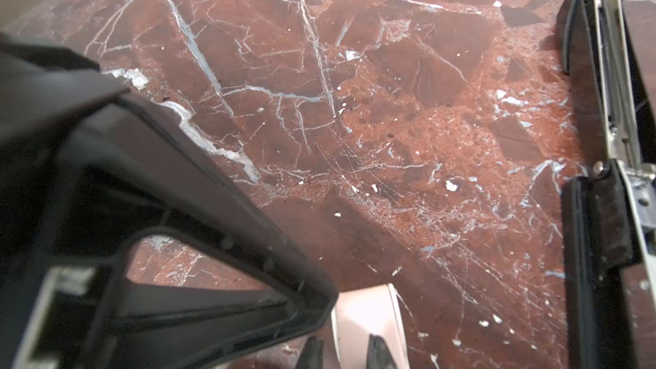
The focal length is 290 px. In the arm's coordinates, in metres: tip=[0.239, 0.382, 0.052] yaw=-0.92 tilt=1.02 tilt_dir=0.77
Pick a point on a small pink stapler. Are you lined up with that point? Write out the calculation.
Small pink stapler: pixel (368, 308)
Where the gripper would land if lowered straight down: (342, 351)
Offset right in the image ≈ 0.009 m
Offset up in the image ≈ 0.013 m
Image right, in the arm's axes = (cos(yaw), sin(yaw)) = (cos(-0.92), sin(-0.92)) = (0.606, -0.796)
Image up, in the arm's axes = (-sin(yaw), cos(yaw)) = (0.796, 0.606)
Move = offset right × image right + offset up × image up = 0.009 × (0.606, -0.796) + 0.013 × (0.796, 0.606) = (0.016, 0.001) m
Goal = tip + move = (0.239, 0.382) + (0.016, 0.001) = (0.255, 0.383) m
Length of the move = √(0.016² + 0.001²) = 0.016 m
Lined up (within 0.02 m)? 0.016 < 0.02, so yes
